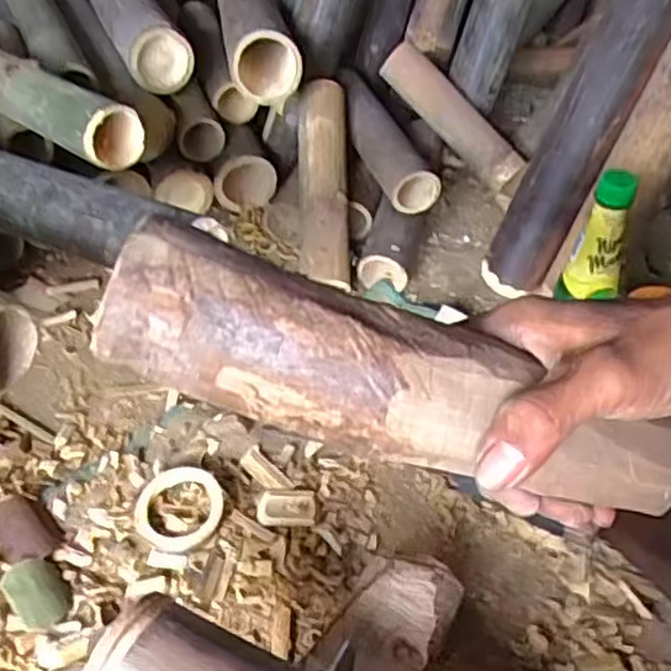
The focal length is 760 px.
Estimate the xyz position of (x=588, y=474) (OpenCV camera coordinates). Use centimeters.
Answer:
(10.5, 5.7, 31.1)

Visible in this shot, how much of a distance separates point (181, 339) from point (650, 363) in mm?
183

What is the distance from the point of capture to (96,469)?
665 millimetres

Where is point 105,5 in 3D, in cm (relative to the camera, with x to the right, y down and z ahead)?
(-28.6, -41.0, 94.7)

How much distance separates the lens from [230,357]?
0.301 metres

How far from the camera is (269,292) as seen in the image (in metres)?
0.302

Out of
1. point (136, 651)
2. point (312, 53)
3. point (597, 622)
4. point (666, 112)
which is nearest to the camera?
point (136, 651)

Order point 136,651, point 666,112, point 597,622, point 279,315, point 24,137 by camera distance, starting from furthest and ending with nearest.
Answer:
point 24,137, point 666,112, point 597,622, point 136,651, point 279,315

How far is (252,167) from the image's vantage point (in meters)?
0.905

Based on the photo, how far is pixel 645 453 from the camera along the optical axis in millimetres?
313

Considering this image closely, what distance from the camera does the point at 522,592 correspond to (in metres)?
0.596

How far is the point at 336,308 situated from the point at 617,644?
1.354ft

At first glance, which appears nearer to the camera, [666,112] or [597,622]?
[597,622]

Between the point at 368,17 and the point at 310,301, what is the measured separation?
0.764 meters

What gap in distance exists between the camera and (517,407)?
0.961ft

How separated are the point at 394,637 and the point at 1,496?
0.350m

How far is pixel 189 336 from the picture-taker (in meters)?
0.299

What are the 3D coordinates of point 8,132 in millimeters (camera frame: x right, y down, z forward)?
(-340, -211, 790)

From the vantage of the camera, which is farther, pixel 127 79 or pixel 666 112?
pixel 127 79

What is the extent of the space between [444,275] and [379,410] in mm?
572

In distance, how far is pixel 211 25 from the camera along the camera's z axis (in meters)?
1.014

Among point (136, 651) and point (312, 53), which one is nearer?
point (136, 651)

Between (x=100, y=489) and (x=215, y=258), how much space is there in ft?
1.331
